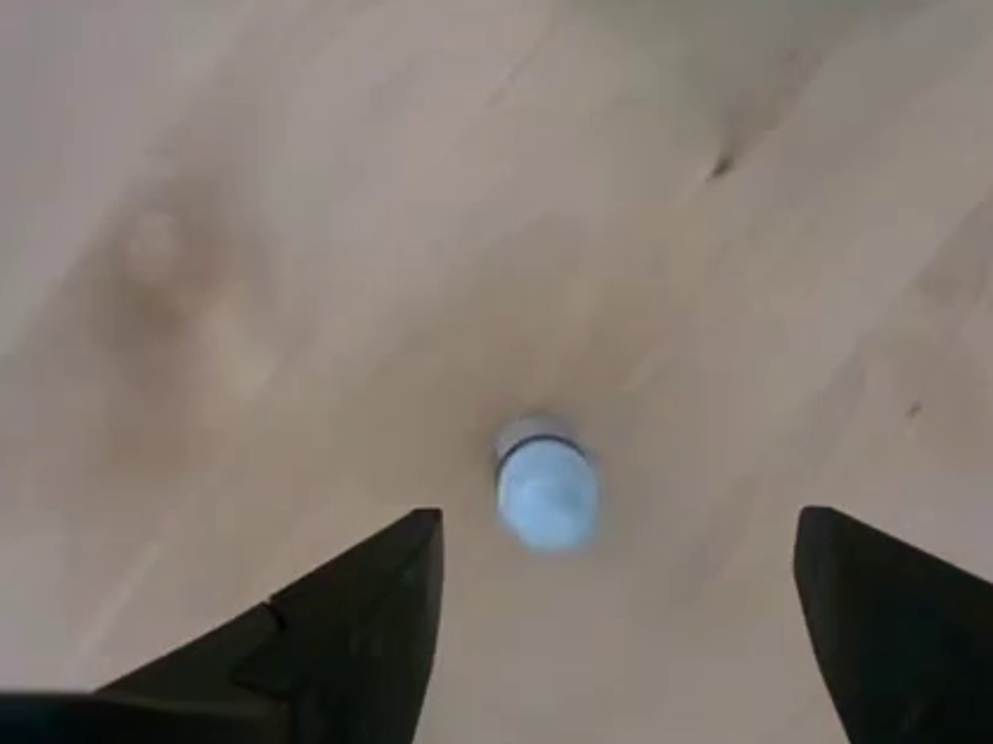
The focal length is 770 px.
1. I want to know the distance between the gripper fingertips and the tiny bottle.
0.030 m
